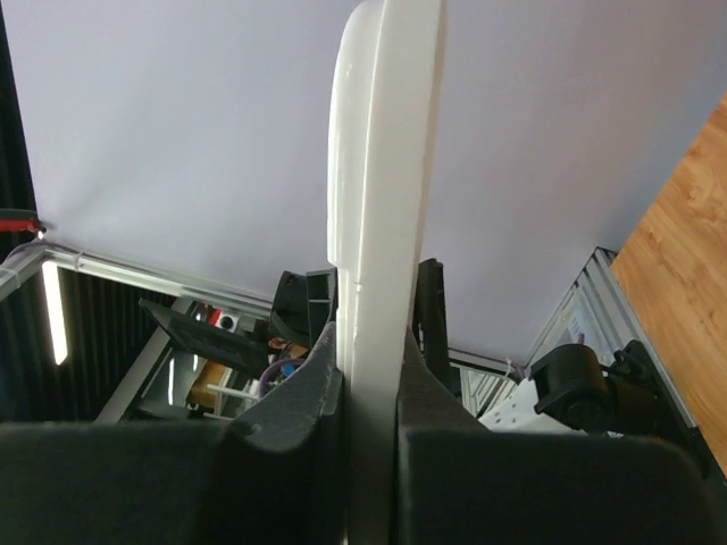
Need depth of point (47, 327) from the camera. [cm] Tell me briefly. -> The range from the camera to point (47, 327) is 330.2 cm.
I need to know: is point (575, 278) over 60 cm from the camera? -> Yes.
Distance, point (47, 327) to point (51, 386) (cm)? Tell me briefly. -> The vector from point (47, 327) to point (51, 386) has a length of 47.3 cm.
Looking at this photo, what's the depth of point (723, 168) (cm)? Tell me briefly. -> The distance between the lens and point (723, 168) is 55.3 cm.
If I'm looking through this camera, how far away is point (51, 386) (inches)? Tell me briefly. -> The range from the camera to point (51, 386) is 137.3 in.
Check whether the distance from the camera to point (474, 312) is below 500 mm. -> No.
